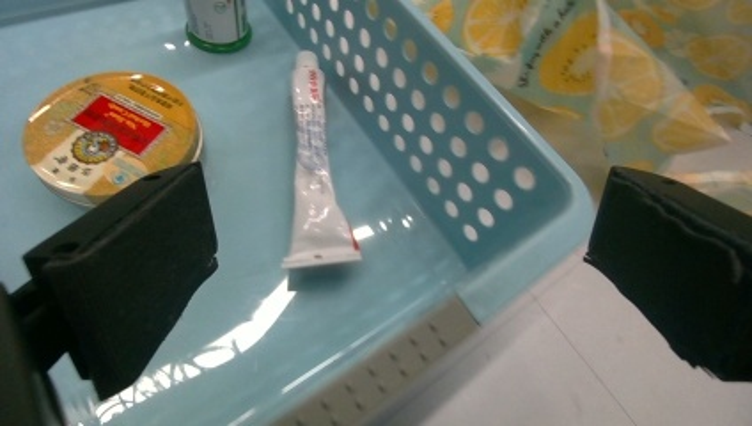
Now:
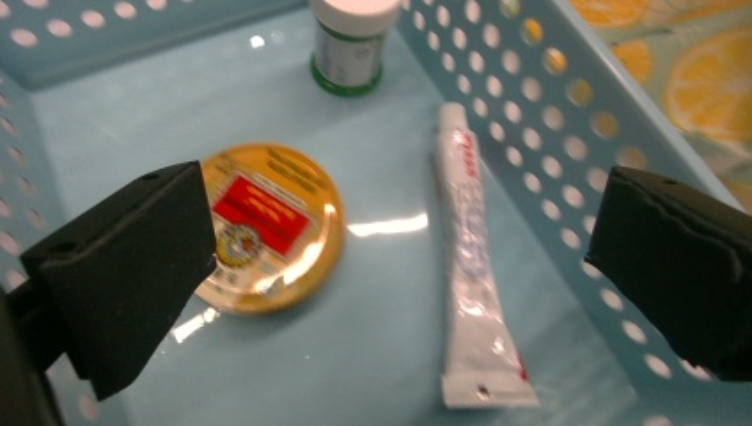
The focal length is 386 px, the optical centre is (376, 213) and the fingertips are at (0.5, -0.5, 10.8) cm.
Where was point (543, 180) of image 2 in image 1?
[376, 101]
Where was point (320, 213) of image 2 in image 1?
[175, 123]
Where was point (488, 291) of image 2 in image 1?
[324, 180]
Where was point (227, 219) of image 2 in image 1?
[88, 128]
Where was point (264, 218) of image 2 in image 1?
[121, 126]
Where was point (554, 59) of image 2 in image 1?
out of view
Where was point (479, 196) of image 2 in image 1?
[320, 112]
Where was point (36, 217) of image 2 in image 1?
out of view
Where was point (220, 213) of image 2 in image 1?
[81, 124]
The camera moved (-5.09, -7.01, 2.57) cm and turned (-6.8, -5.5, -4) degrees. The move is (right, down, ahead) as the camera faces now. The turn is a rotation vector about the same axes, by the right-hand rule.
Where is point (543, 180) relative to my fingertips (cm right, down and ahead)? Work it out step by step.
In image 1: (376, 101)
Lens distortion: small
With the camera's turn undone = (376, 101) rotated by (6.8, 5.5, 4) degrees = (424, 50)
Disparity in y = 50 - 180 = -130 px
Pixels from centre = 50 - 213 = -163 px
Depth = (focal length * move down - pixels from centre * move ahead) / disparity = (386 * (-7.01) - (-163) * 2.57) / (-130) = (-2705.86 - (-418.91)) / (-130) = -2286.95 / (-130) = 17.6 cm
Right of the camera = (x - centre x) * depth / focal length = (543 - 376) * 17.6 / 386 = 7.6 cm
Down from the camera = (y - centre y) * depth / focal length = (180 - 213) * 17.6 / 386 = -1.5 cm
Offset = (right, down, depth) - fingertips = (7.6, -1.5, 17.6) - (0.5, -0.5, 10.8) = (7.1, -1.0, 6.8) cm
Between the fingers? no
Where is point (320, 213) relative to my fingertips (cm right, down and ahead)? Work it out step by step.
In image 1: (175, 123)
Lens distortion: small
With the camera's turn undone = (175, 123) rotated by (6.8, 5.5, 4) degrees = (222, 66)
Disparity in y = 66 - 213 = -147 px
Pixels from centre = 66 - 213 = -147 px
Depth = (focal length * move down - pixels from centre * move ahead) / disparity = (386 * (-7.01) - (-147) * 2.57) / (-147) = (-2705.86 - (-377.79)) / (-147) = -2328.07 / (-147) = 15.8 cm
Right of the camera = (x - centre x) * depth / focal length = (320 - 376) * 15.8 / 386 = -2.3 cm
Down from the camera = (y - centre y) * depth / focal length = (213 - 213) * 15.8 / 386 = 0.0 cm
Offset = (right, down, depth) - fingertips = (-2.3, 0.0, 15.8) - (0.5, -0.5, 10.8) = (-2.8, 0.5, 5.0) cm
Between the fingers? no
